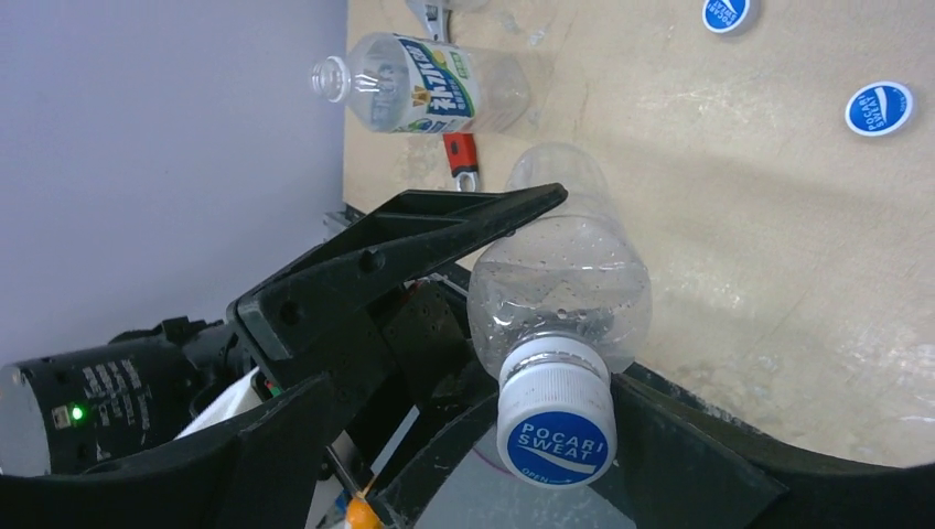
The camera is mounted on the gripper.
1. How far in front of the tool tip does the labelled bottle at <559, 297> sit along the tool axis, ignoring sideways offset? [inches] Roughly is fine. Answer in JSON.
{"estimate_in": 1}
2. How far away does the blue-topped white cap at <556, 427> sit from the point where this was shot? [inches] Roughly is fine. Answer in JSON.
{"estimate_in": 4}
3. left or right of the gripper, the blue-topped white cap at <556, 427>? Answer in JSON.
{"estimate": "right"}
